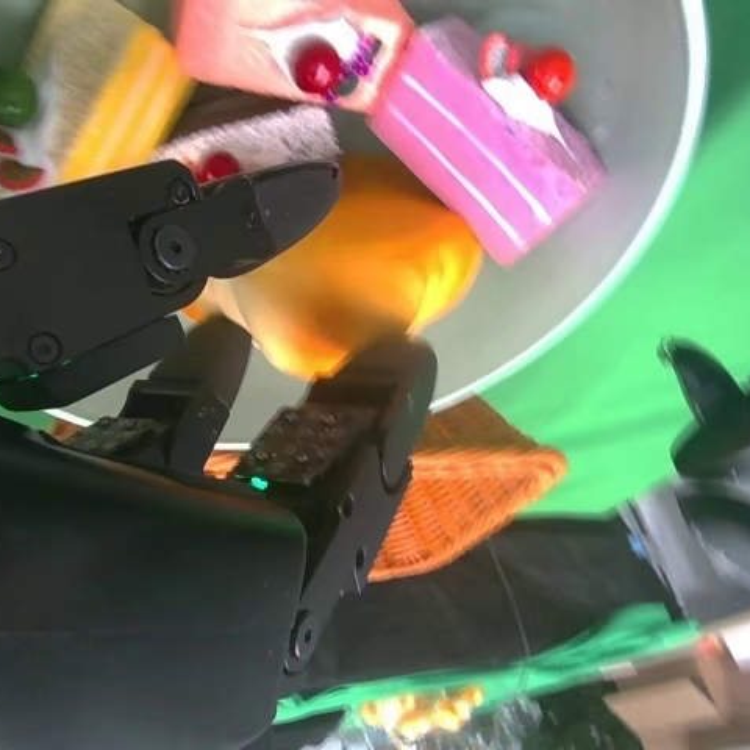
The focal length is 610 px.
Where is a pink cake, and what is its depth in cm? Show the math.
Position in the image: (499, 157)
Opposite edges: (400, 59), (562, 221)
Apparent span = sqrt((562 - 400)^2 + (221 - 59)^2) = 229 px
Actual span: about 6.6 cm
Depth = focal length * actual span / apparent span = 610 * 6.6 / 229 = 17.6 cm
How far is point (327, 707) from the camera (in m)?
0.949
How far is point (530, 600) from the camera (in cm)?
100.9
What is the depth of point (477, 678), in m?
0.954
